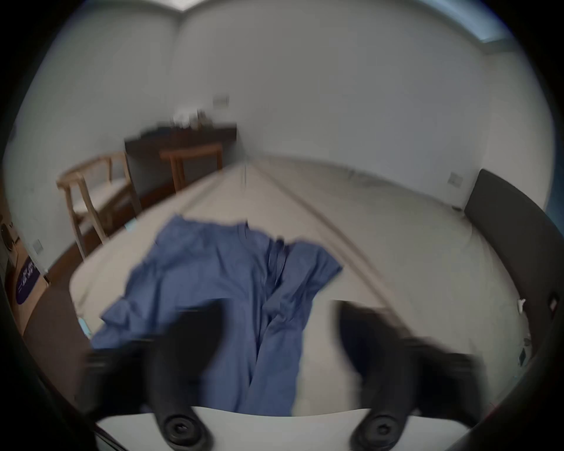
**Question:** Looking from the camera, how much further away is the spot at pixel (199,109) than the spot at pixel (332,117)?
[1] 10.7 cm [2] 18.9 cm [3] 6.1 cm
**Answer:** [2]

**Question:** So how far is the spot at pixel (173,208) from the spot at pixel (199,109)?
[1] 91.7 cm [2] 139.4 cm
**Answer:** [2]

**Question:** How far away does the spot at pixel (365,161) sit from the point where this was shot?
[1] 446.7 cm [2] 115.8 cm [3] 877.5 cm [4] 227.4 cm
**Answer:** [2]

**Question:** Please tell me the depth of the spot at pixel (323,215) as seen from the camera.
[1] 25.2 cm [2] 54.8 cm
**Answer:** [2]

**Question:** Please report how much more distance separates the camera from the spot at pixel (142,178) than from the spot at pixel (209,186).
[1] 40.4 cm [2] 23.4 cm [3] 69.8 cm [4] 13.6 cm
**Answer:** [3]

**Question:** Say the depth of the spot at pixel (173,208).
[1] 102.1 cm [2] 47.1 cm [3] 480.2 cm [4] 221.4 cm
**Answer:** [2]

